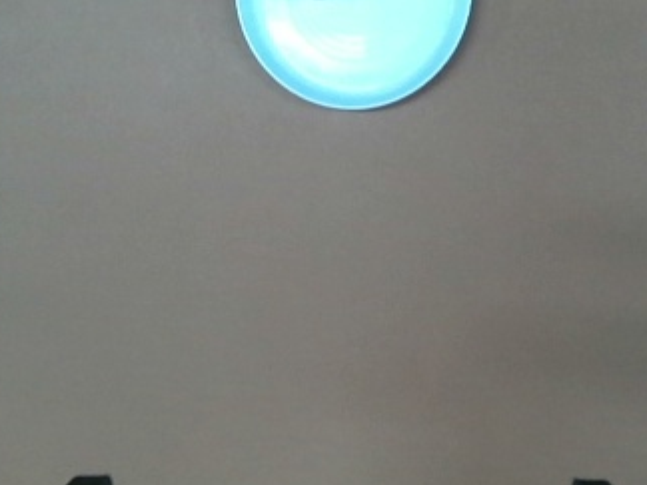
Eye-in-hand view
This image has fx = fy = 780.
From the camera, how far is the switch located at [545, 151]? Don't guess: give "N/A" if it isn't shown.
N/A
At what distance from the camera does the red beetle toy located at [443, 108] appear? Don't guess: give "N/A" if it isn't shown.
N/A
